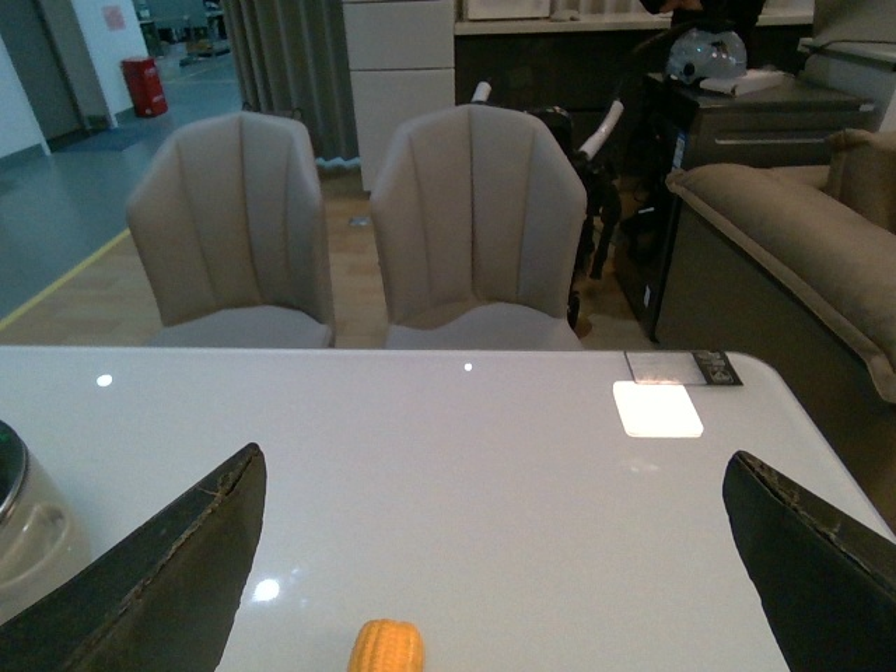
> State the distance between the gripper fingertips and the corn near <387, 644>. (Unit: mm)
331 millimetres
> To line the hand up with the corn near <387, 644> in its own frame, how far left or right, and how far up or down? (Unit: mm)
left by 50 millimetres and down by 293 millimetres
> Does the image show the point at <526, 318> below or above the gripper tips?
above
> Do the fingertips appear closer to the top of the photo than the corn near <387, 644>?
yes
